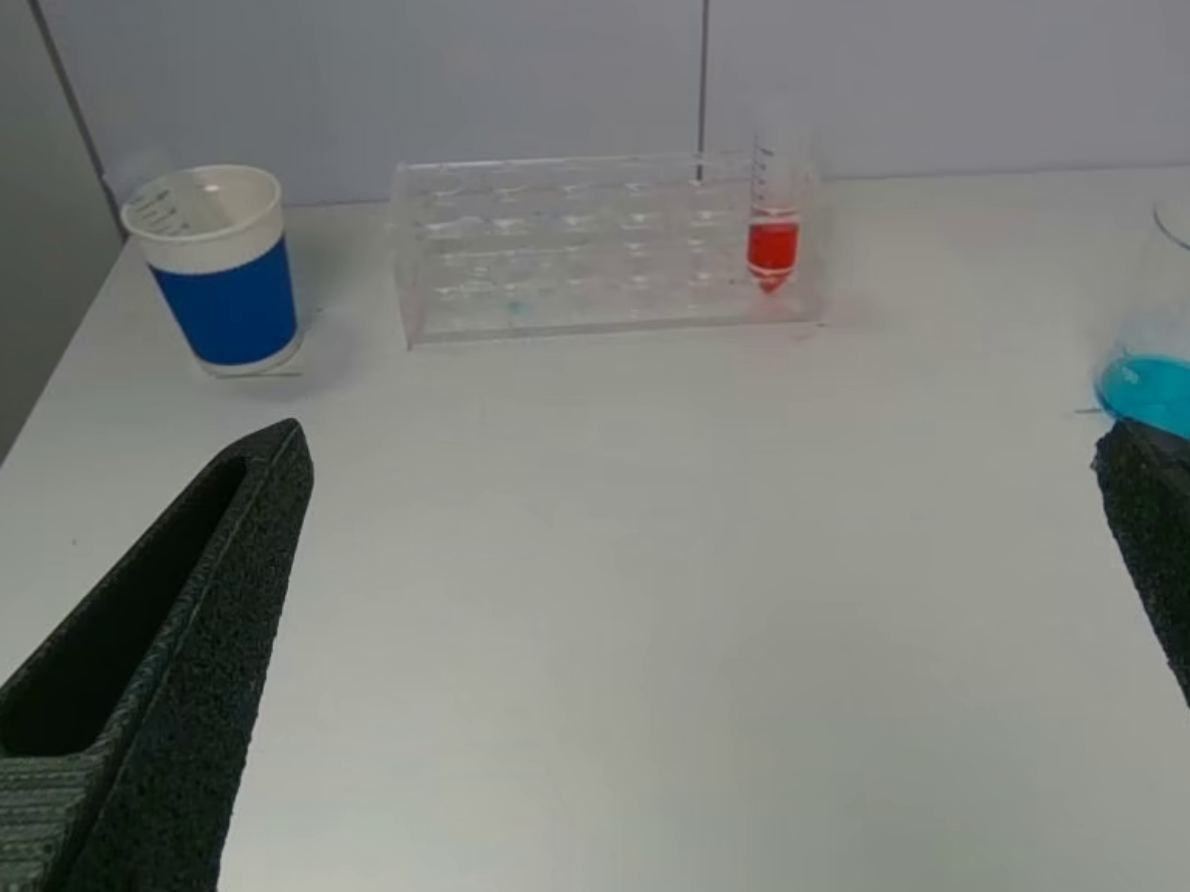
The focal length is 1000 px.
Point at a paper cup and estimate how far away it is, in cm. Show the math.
Position in the image: (214, 245)
Edge pixels: (182, 170), (284, 357)
Apparent span = √((284 − 182)² + (357 − 170)²) = 213 px
True span ≈ 11.1 cm
Depth = focal length × true span / apparent span = 1000 × 11.1 / 213 = 52.1 cm
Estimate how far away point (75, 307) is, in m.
0.78
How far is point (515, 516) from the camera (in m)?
0.47
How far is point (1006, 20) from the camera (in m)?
0.63
